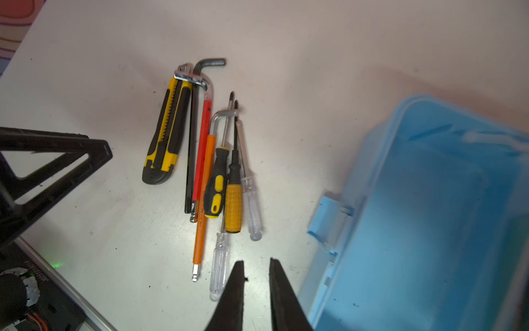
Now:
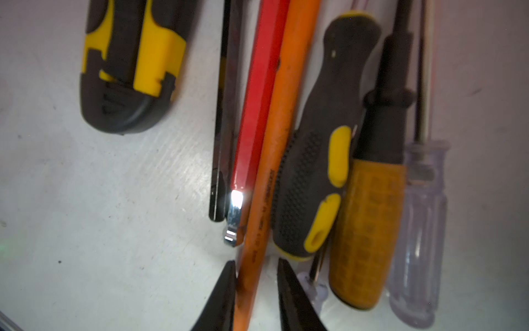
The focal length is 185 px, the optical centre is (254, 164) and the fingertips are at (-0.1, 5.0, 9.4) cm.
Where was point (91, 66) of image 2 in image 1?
[147, 164]
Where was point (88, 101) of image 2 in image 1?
[145, 174]
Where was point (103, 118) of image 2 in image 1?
[150, 179]
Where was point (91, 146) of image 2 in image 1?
[140, 191]
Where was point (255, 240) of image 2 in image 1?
[200, 217]
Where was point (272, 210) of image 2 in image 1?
[204, 204]
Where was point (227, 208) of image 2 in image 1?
[190, 208]
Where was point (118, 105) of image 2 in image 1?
[155, 175]
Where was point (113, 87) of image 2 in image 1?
[154, 170]
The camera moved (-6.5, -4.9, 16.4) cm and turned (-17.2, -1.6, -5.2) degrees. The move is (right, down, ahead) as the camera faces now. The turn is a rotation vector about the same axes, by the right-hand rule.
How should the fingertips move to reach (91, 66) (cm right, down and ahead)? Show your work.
In image 1: (147, 164)
Lens distortion: small
Without the rotation = (147, 164) rotated by (17.2, 1.6, 5.2) degrees = (151, 97)
Disparity in x = 151 - 91 = 60 px
Pixels from centre = 151 - 254 = -103 px
Depth = (focal length * move right - pixels from centre * move ahead) / disparity = (185 * (-6.5) - (-103) * 16.4) / 60 = (-1202.5 - (-1689.2)) / 60 = 486.7 / 60 = 8.1 cm
Right of the camera ≈ -7.1 cm
Down from the camera ≈ -4.1 cm
Offset = (right, down, depth) - fingertips = (-7.1, -4.1, 8.1) - (-0.1, 5.0, 9.4) = (-7.0, -9.1, -1.3) cm
If I closed now, would that point be between the fingertips? no
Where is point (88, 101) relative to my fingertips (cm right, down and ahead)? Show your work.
In image 1: (145, 174)
Lens distortion: small
Without the rotation = (145, 174) rotated by (17.2, 1.6, 5.2) degrees = (150, 108)
Disparity in x = 150 - 88 = 62 px
Pixels from centre = 150 - 254 = -104 px
Depth = (focal length * move right - pixels from centre * move ahead) / disparity = (185 * (-6.5) - (-104) * 16.4) / 62 = (-1202.5 - (-1705.6)) / 62 = 503.1 / 62 = 8.1 cm
Right of the camera = (x - centre x) * depth / focal length = (88 - 254) * 8.1 / 185 = -7.3 cm
Down from the camera = (y - centre y) * depth / focal length = (101 - 164) * 8.1 / 185 = -2.8 cm
Offset = (right, down, depth) - fingertips = (-7.3, -2.8, 8.1) - (-0.1, 5.0, 9.4) = (-7.2, -7.8, -1.3) cm
If I closed now, would that point be between the fingertips? no
